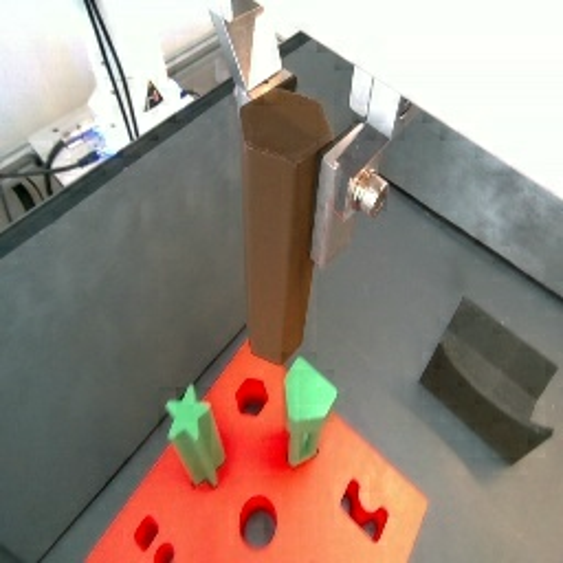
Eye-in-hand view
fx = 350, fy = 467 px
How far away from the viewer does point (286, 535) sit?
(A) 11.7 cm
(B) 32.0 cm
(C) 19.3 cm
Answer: (B) 32.0 cm
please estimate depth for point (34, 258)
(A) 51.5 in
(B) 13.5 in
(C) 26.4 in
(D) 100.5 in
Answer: (B) 13.5 in
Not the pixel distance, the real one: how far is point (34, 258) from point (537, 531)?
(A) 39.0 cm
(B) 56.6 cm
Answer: (B) 56.6 cm
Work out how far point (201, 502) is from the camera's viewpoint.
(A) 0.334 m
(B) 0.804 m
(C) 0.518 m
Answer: (A) 0.334 m
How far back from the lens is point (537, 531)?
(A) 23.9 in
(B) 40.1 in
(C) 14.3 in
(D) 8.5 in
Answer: (C) 14.3 in
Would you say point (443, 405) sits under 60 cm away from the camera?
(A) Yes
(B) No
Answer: (A) Yes
